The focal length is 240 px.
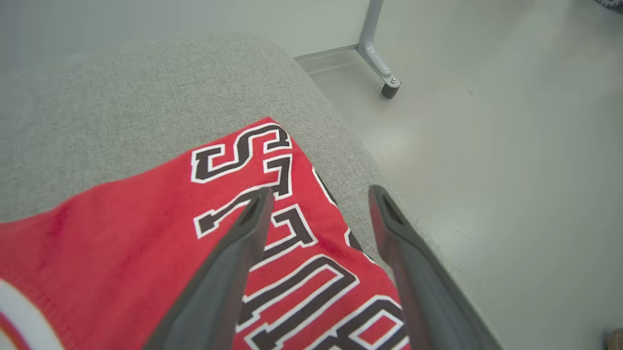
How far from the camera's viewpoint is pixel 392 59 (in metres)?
0.893

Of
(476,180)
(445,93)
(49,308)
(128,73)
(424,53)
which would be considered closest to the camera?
(49,308)

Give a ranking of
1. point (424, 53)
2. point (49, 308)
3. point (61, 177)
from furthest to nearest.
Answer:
point (424, 53) > point (61, 177) > point (49, 308)

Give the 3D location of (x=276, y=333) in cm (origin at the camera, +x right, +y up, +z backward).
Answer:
(-1.5, -7.2, -10.8)

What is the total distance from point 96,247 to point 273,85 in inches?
7.12

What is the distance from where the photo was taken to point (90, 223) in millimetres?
116

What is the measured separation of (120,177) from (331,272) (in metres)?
0.150

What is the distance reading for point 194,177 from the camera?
140 millimetres

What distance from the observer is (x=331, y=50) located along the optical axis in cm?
77.5

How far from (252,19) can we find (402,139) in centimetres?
50.2

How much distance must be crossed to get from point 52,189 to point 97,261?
0.271 ft

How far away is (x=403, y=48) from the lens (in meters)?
0.908

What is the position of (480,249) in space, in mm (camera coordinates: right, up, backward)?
(375, -163, -521)

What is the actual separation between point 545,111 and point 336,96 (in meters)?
0.715

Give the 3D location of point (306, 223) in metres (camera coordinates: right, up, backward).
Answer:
(-0.002, -0.029, -0.144)

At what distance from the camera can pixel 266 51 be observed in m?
0.266

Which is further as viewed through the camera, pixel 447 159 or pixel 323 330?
pixel 447 159

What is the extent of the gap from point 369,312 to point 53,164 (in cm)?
22.1

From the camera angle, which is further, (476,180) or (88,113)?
(476,180)

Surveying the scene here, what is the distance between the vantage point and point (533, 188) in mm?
613

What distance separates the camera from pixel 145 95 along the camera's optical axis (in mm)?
200

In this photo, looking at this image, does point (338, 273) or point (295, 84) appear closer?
point (338, 273)

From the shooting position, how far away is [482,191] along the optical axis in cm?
59.8
